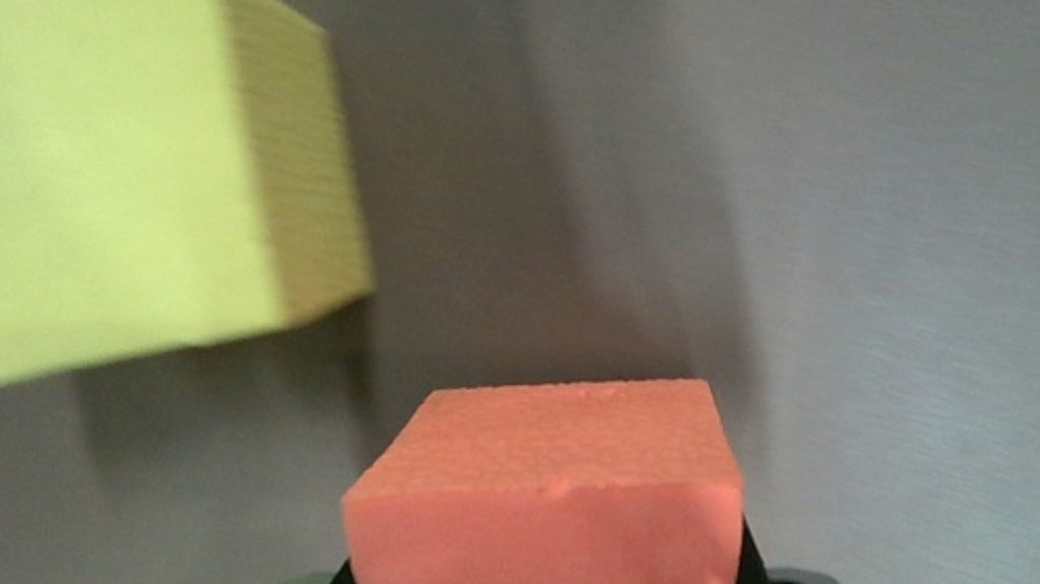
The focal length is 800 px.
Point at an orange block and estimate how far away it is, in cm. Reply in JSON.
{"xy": [545, 531], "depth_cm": 11.4}
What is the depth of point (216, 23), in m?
0.122
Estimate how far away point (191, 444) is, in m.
0.187
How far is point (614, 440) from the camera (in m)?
0.135
